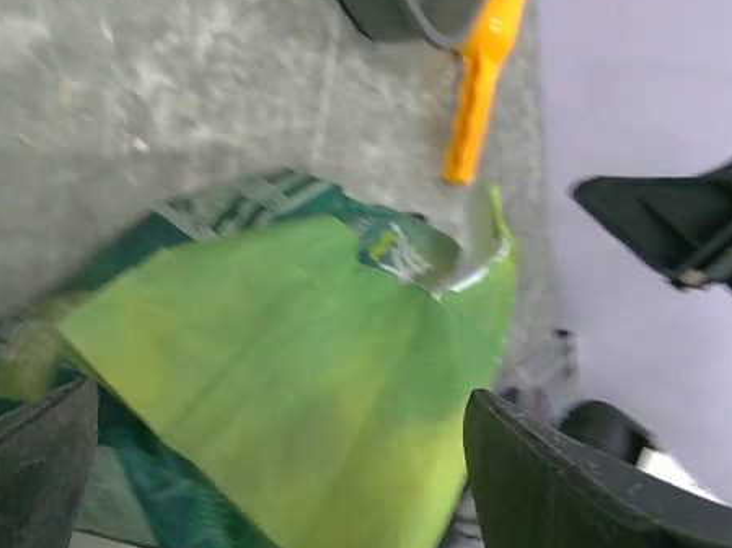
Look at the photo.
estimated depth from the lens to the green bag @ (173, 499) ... 22.4 cm
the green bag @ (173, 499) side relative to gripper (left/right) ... left
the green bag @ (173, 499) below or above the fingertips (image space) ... below
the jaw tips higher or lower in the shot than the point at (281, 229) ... lower
